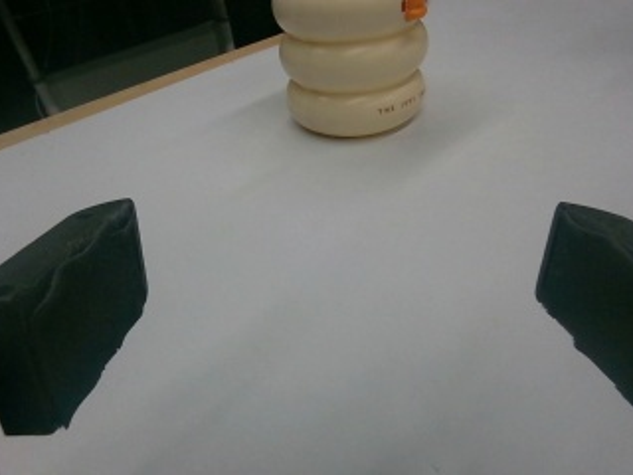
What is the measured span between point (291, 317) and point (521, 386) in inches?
3.68

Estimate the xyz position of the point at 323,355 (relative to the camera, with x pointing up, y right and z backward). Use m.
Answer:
(-0.047, 0.003, -0.173)

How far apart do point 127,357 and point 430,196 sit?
17.7 centimetres

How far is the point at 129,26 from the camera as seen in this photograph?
1.65 metres

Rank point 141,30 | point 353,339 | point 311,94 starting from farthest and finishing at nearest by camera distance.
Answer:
1. point 141,30
2. point 311,94
3. point 353,339

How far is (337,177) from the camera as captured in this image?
27.5 centimetres

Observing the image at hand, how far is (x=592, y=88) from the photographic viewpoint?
34.0 cm

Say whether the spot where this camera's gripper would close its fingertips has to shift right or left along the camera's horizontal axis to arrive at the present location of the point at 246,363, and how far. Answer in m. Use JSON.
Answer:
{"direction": "left", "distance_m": 0.037}

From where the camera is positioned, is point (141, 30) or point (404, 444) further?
point (141, 30)

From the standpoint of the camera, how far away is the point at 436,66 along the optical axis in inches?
15.97

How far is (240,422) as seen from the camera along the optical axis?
0.15 m

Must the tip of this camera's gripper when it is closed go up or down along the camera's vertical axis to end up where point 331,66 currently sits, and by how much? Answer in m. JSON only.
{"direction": "up", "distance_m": 0.111}

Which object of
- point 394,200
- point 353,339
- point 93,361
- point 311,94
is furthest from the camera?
point 311,94

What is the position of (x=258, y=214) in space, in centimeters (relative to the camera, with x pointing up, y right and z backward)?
(1.3, -3.4, -25.2)

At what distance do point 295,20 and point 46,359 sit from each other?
0.841ft

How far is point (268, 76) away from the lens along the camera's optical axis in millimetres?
432

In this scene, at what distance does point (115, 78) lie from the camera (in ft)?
5.51

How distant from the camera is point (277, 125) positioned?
13.47 inches

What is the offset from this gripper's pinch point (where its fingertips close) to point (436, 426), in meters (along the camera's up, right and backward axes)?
(-0.063, 0.033, -0.035)

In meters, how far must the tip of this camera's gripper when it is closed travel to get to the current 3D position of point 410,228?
0.12

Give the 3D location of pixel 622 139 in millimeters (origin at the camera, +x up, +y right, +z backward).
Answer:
(63, 196, -276)

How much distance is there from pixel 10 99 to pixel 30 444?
1.66m

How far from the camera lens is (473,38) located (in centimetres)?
45.8

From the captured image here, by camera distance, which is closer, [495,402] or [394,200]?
[495,402]

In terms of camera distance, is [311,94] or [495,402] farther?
[311,94]

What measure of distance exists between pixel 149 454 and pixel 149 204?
163 millimetres

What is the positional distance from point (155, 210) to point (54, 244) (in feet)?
0.66
